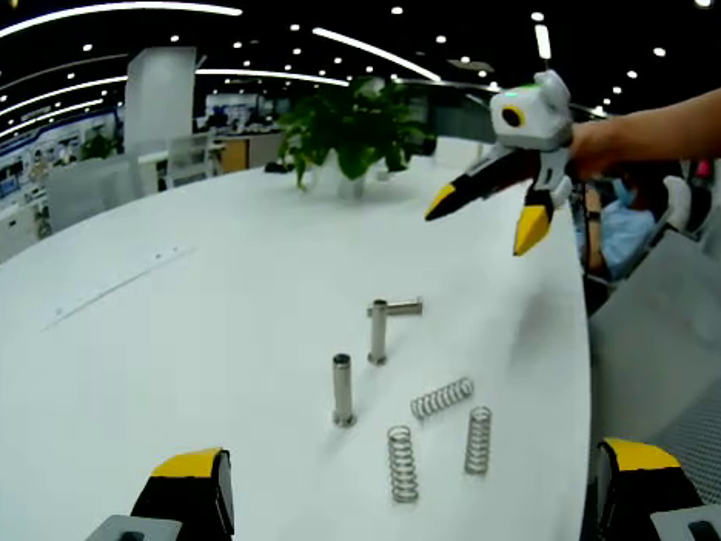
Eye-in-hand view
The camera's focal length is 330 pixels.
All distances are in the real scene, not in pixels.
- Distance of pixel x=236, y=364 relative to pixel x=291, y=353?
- 53 millimetres
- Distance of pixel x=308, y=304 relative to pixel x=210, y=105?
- 6433 millimetres
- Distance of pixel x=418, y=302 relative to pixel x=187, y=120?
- 6106 millimetres
